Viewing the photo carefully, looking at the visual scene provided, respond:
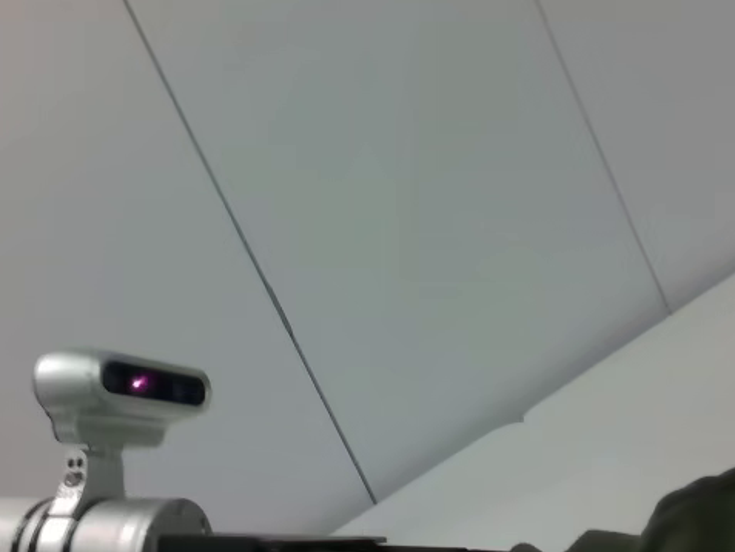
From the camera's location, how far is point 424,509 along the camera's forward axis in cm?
81.6

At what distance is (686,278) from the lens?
104.3 centimetres

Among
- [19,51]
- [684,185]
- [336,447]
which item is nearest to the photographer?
[19,51]

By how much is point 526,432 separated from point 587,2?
0.454 m

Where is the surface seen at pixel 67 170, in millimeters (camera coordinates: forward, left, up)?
(816, 264, 93)

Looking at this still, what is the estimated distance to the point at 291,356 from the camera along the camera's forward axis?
88.8 cm

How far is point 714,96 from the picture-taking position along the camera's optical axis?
1053 millimetres

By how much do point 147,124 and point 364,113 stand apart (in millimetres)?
209

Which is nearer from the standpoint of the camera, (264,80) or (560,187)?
(264,80)

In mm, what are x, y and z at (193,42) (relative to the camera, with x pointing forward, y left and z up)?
(854, 159, 213)

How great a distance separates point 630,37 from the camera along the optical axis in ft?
3.329

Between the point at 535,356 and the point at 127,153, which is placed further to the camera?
the point at 535,356

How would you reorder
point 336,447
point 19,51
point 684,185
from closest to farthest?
point 19,51, point 336,447, point 684,185

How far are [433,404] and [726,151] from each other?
0.441m

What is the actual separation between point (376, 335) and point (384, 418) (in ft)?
0.271

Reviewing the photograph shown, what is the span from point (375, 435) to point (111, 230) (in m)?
0.320

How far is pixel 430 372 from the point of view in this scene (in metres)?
0.936

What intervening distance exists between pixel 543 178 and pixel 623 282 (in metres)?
0.146

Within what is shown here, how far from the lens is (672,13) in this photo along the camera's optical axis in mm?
1032

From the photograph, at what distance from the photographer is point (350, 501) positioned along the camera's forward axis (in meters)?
0.899

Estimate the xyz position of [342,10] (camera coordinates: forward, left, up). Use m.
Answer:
(0.901, 0.024, 0.254)

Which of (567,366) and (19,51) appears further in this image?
(567,366)

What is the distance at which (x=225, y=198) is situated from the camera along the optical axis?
866 millimetres
